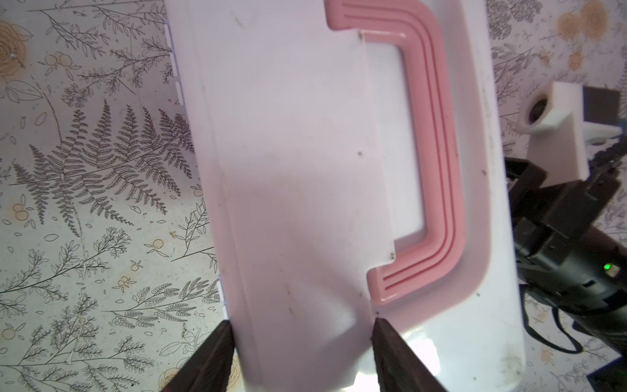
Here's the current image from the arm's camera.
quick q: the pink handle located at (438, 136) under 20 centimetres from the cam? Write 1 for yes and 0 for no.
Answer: 1
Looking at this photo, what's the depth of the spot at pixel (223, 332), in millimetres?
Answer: Roughly 84 millimetres from the viewpoint.
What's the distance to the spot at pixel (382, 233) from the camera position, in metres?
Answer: I'd say 0.094 metres.
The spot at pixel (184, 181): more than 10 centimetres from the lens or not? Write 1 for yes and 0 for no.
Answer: 1
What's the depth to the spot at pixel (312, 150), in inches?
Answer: About 3.4 inches.
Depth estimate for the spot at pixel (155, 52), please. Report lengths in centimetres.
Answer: I'd say 19.3 centimetres.
